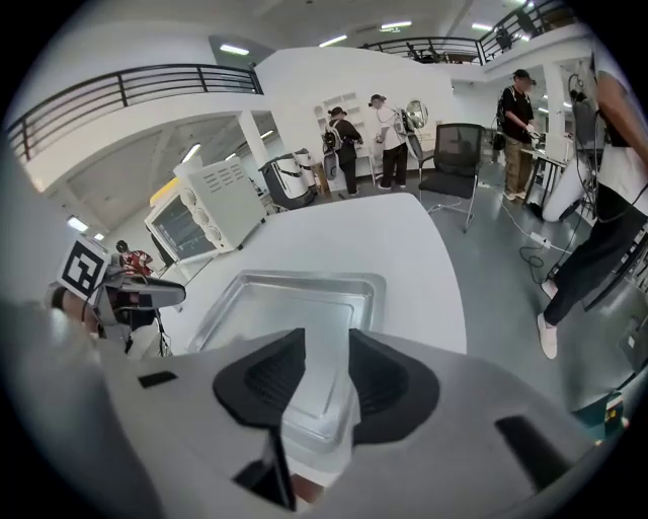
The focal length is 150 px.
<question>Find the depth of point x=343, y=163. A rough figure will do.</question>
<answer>around 2.34 meters</answer>
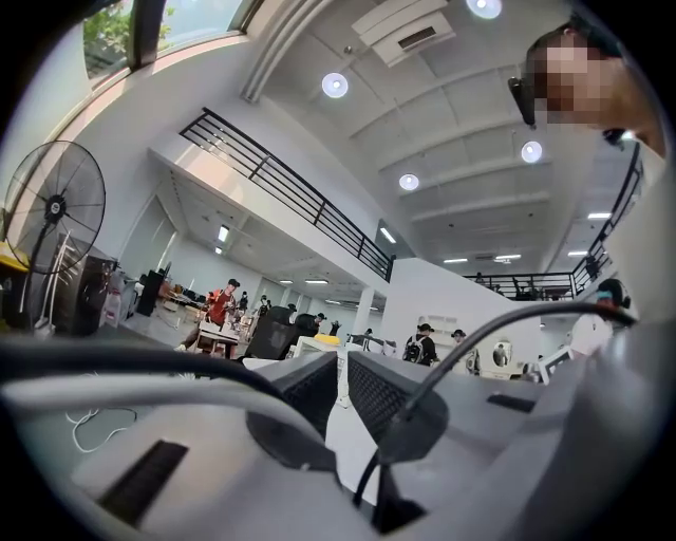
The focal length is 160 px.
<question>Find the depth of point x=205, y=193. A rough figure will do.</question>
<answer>around 2.38 meters</answer>
